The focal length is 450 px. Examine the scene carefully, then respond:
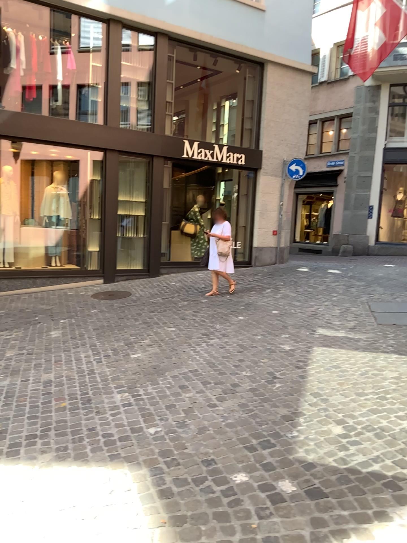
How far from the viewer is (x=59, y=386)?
399cm

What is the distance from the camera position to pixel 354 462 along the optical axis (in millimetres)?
2592

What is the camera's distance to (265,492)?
237 centimetres

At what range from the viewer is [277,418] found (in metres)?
3.19

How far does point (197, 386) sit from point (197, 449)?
1059mm

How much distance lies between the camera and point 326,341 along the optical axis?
4.94 meters

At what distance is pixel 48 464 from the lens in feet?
8.94

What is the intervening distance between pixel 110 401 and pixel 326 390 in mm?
1739

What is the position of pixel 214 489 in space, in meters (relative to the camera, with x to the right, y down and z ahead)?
(0.05, 1.18, 2.41)

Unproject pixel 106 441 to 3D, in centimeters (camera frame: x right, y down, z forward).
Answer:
(-65, 113, 297)

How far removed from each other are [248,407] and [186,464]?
0.86m

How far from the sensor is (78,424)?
3.23m

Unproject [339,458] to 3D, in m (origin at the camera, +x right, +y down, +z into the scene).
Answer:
(0.79, 1.10, 2.64)

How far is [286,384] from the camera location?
150 inches

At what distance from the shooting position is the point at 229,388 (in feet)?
12.4
